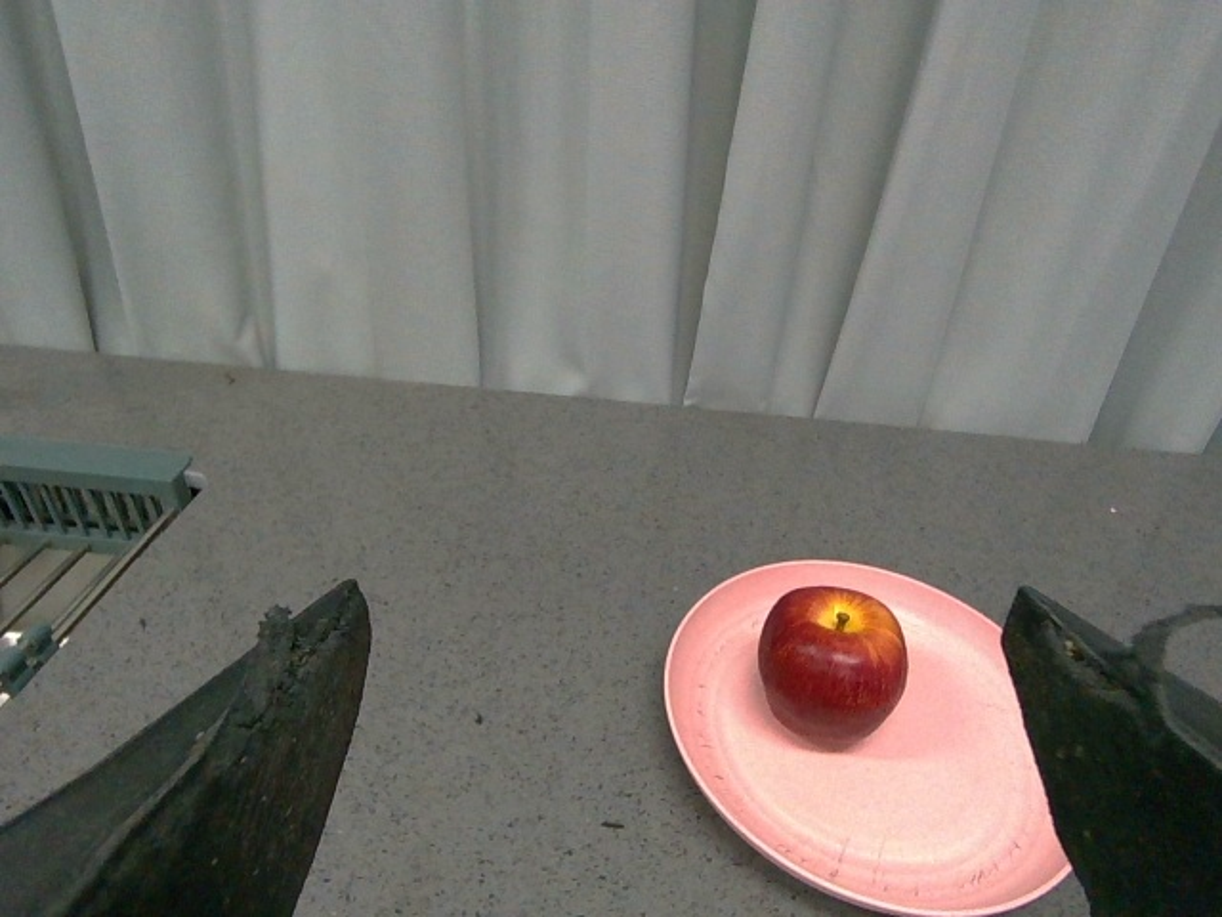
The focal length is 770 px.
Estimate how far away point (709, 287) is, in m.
0.671
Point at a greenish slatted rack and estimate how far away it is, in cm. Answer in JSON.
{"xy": [83, 505], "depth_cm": 60.6}
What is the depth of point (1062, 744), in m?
0.088
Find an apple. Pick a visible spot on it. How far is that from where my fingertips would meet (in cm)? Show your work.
Where the fingertips would meet: at (686, 608), depth ~ 10.2 cm
Apple: at (833, 650), depth ~ 38.2 cm
Forward = object depth - fingertip depth = 38.2 - 10.2 = 28.0 cm
Right of the fingertips ~ 10.2 cm
Down from the fingertips ~ 7.2 cm
Straight-line distance = sqrt(forward**2 + right**2 + down**2) = sqrt(28.0**2 + 10.2**2 + 7.2**2) = 30.7 cm
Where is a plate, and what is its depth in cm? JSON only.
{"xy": [927, 820], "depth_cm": 38.2}
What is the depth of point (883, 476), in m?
0.665
